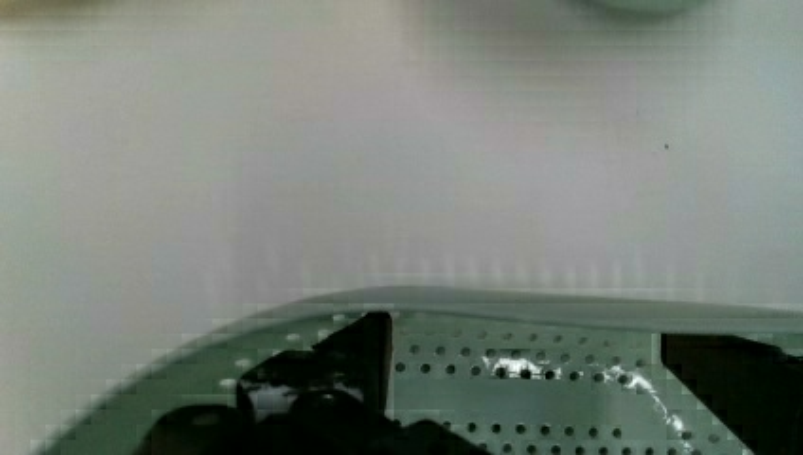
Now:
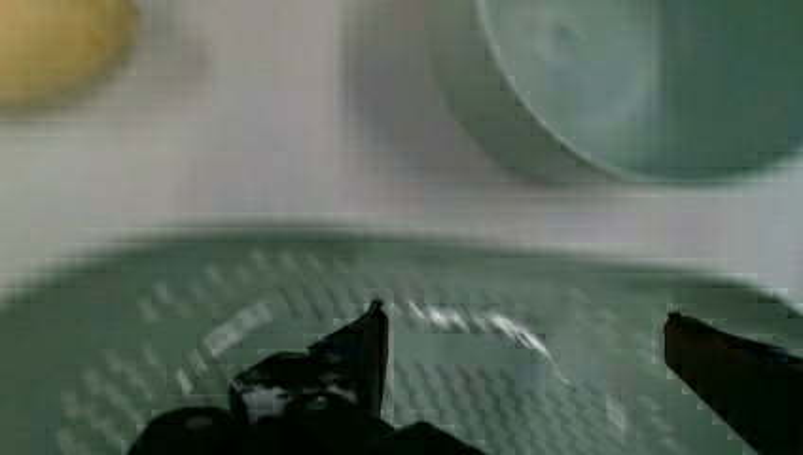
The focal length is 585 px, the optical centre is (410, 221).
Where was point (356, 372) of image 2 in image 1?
on the gripper
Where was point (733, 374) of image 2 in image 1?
on the gripper
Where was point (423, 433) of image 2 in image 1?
on the gripper
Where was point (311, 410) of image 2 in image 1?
on the gripper
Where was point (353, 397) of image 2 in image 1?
on the gripper
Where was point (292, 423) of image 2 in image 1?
on the gripper
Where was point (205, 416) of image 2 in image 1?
on the gripper
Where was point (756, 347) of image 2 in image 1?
on the gripper
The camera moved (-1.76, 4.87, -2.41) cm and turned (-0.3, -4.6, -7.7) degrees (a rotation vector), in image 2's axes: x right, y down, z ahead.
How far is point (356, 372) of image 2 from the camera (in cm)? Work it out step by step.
Same point in image 1: it moves with the camera, so can't triangulate
Depth by eye ≈ 11.7 cm
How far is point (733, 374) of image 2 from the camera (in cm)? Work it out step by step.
Same point in image 1: it moves with the camera, so can't triangulate
Depth by eye ≈ 13.8 cm
